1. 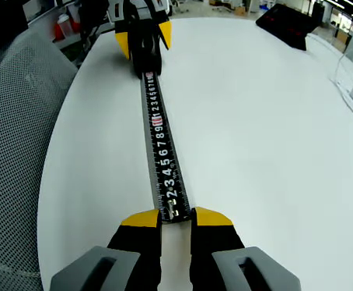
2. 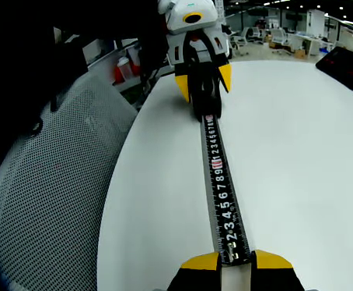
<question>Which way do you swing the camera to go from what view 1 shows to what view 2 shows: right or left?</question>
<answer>left</answer>
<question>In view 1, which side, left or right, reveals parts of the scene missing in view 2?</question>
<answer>right</answer>
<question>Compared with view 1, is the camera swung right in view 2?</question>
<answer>no</answer>
